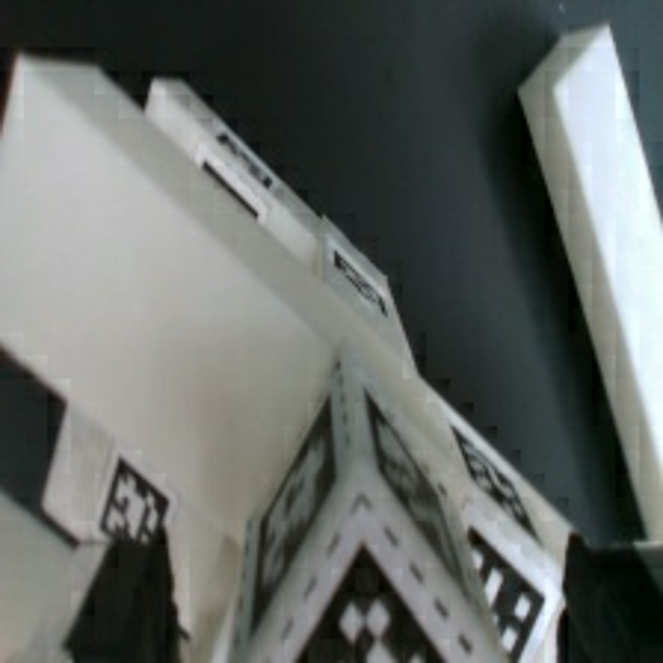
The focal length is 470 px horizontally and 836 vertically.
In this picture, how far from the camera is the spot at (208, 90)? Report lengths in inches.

Somewhere near 7 in.

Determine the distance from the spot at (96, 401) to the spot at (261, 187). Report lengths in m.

Just about 0.08 m.

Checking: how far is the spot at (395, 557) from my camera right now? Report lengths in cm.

Its depth is about 6 cm.

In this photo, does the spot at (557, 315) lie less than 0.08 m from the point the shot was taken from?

No

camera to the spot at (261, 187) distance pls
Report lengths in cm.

That's 16 cm.

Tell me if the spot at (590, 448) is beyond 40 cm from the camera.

No

